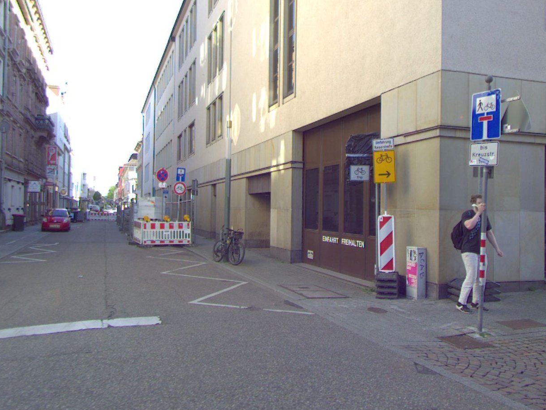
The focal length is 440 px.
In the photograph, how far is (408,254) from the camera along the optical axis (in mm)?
8388

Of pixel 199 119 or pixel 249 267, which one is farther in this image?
pixel 199 119

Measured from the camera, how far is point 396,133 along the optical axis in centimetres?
902

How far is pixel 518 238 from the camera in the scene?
8.54m

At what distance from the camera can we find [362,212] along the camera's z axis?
11.0m

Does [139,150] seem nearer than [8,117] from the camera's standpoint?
No

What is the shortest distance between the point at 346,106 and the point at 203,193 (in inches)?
640

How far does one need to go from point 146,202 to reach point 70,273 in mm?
10784

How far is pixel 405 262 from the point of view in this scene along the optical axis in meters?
8.45

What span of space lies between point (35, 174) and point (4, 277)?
1300 inches

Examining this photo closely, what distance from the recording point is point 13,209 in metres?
29.9

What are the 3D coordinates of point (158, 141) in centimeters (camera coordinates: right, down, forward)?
(-1256, -671, 4797)

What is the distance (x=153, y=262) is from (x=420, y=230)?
7726 millimetres

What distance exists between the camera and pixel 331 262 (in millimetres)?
12561

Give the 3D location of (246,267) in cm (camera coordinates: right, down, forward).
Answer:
(-73, 164, 1212)

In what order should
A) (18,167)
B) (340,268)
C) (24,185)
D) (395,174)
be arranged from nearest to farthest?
1. (395,174)
2. (340,268)
3. (18,167)
4. (24,185)

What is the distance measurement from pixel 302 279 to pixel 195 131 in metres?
19.6

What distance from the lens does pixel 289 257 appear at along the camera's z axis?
1427 cm

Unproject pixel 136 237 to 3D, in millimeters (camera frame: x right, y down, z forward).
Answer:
(-6151, 1414, 19801)

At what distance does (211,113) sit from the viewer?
24.6m

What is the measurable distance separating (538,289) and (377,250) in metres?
3.03

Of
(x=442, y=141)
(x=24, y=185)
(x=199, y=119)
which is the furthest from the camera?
(x=24, y=185)
